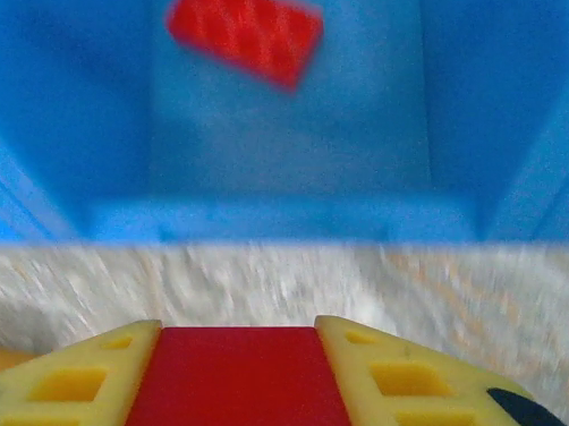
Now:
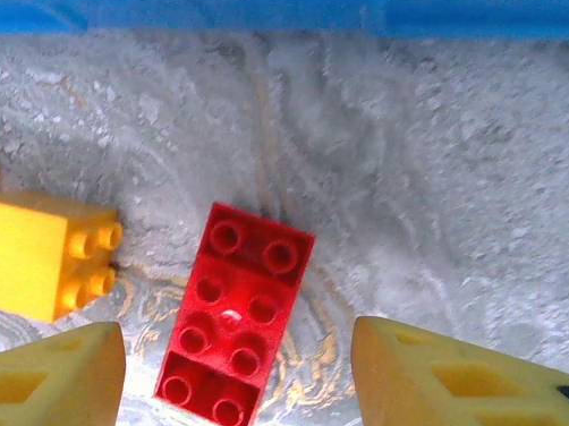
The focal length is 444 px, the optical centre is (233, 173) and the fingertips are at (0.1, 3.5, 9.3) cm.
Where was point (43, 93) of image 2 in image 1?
[0, 273]
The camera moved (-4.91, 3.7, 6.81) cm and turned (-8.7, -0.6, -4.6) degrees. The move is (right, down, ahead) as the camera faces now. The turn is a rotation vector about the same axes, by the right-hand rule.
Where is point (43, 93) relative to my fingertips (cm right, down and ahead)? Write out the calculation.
In image 1: (0, 273)
Lens distortion: small
Corrected for the turn = (0, 273) rotated by (8.7, 0.6, 4.6) degrees = (6, 186)
Disparity in y = 186 − 93 = 93 px
Pixels from centre = 186 − 173 = 13 px
Depth = (focal length × move down − pixels from centre × move ahead) ÷ disparity = (444 × 3.7 − 13 × 6.81) ÷ 93 = (1642.8 − 88.53) ÷ 93 = 1554.27 ÷ 93 = 16.7 cm
Right of the camera = (x − centre x) × depth ÷ focal length = (43 − 233) × 16.7 ÷ 444 = -7.1 cm
Down from the camera = (y − centre y) × depth ÷ focal length = (93 − 173) × 16.7 ÷ 444 = -3.0 cm
From the fingertips = (right, down, depth) − fingertips = (-7.1, -3.0, 16.7) − (0.1, 3.5, 9.3) = (-7.2, -6.5, 7.4) cm
If I closed now, would that point be between the fingertips? no
